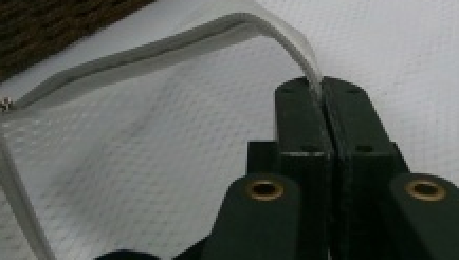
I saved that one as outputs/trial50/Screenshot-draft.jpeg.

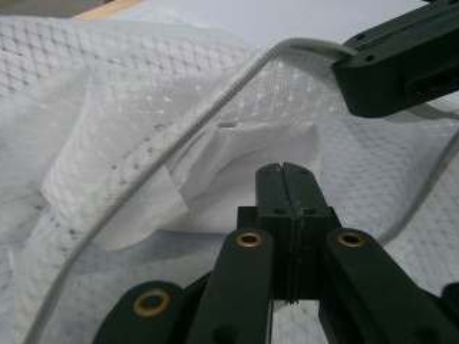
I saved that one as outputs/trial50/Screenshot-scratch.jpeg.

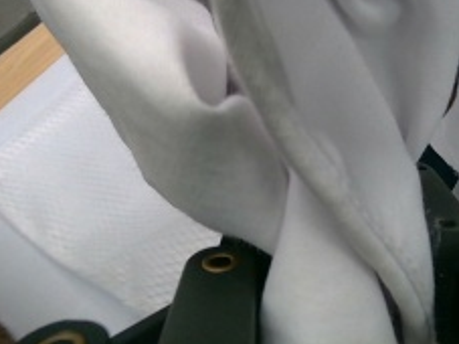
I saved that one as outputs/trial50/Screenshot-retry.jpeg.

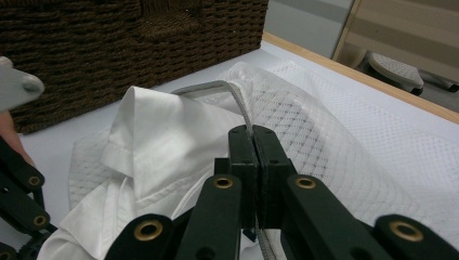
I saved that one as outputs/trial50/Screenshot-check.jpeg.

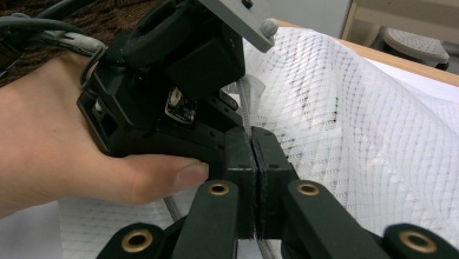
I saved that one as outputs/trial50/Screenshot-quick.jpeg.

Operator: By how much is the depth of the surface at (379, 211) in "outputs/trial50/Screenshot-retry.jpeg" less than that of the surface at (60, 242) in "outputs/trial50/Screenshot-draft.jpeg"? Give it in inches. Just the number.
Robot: 6.0
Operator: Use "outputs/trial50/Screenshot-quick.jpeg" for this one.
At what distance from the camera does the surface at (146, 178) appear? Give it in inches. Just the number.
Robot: 3.5
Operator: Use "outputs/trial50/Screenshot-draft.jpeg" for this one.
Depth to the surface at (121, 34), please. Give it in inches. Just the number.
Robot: 12.9
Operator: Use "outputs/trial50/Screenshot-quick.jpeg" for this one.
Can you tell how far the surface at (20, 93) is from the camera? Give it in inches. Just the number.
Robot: 3.9
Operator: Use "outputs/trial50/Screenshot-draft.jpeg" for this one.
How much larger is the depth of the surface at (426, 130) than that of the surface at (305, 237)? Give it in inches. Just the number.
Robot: 6.4
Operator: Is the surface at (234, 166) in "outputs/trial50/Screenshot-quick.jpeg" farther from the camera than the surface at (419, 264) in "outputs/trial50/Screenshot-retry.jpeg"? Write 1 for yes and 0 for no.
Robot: 1
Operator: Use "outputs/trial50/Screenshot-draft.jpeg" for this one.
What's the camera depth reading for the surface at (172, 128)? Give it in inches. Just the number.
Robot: 10.4
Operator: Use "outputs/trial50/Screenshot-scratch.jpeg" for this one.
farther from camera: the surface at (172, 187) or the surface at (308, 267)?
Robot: surface at (172, 187)
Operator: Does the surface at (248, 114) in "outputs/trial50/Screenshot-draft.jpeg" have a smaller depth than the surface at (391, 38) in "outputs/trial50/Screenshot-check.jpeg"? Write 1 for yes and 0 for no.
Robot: 1
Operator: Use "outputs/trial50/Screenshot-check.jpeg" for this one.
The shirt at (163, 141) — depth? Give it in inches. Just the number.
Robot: 5.9
